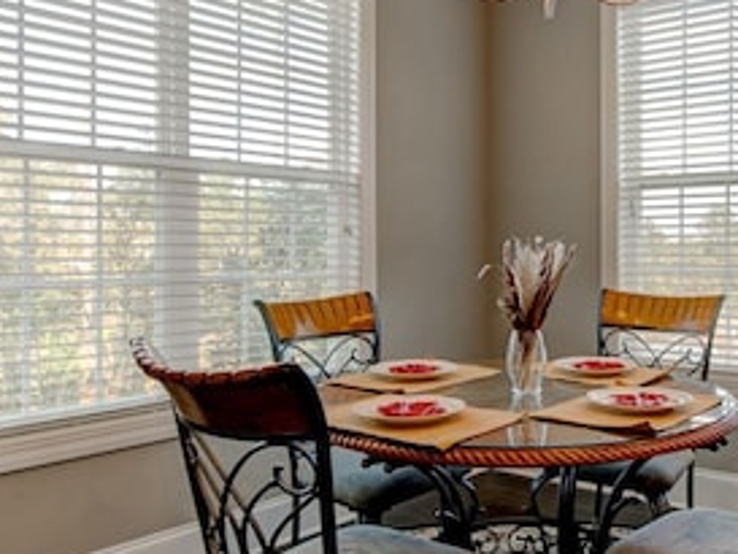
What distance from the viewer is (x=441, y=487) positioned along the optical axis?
2.33 m

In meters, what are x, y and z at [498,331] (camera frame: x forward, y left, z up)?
(4.42, -0.72, -0.29)

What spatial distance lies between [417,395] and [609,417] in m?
0.57

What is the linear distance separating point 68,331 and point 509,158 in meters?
2.36

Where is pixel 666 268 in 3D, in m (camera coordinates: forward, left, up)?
(3.76, -1.43, 0.04)

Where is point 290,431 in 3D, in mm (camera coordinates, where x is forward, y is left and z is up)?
(1605, 134, -287)

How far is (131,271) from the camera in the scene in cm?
315

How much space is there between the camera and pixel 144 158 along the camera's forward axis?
3.17m

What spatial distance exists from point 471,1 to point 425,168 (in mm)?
983

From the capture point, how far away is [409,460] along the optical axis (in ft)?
5.89

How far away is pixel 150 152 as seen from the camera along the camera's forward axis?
10.5 feet

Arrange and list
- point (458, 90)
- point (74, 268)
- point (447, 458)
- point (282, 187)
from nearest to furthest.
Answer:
point (447, 458), point (74, 268), point (282, 187), point (458, 90)

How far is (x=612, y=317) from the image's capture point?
3261 mm

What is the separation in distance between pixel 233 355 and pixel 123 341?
448 mm

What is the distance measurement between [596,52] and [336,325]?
196cm

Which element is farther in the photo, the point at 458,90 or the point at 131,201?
the point at 458,90

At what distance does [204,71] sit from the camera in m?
3.34

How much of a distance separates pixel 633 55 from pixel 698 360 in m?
1.52

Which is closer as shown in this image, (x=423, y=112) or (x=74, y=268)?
(x=74, y=268)

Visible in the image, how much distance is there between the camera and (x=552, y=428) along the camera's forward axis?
1.89 meters

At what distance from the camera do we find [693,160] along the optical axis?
3.65 metres

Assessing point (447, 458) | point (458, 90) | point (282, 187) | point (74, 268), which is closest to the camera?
point (447, 458)
